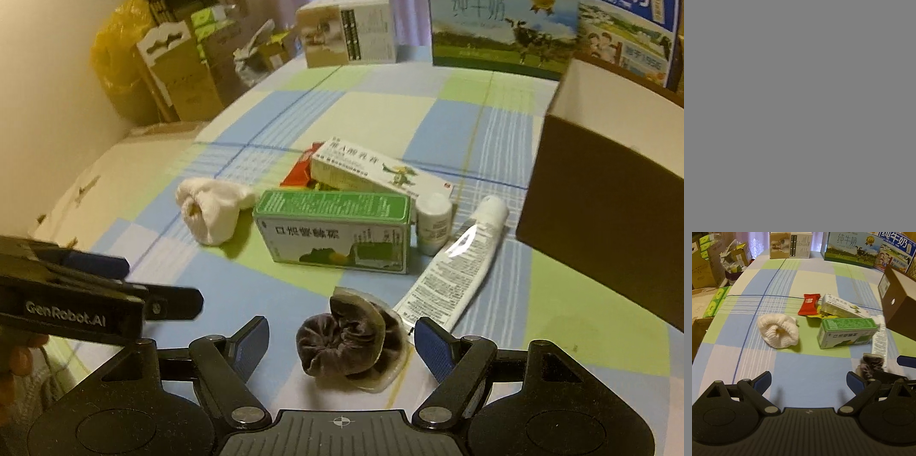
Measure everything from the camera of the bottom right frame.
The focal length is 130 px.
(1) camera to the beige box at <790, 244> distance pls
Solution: ~432 mm
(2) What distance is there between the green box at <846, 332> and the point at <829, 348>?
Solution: ~52 mm
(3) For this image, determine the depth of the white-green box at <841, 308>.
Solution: ~266 mm
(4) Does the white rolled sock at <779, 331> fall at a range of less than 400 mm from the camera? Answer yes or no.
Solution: yes
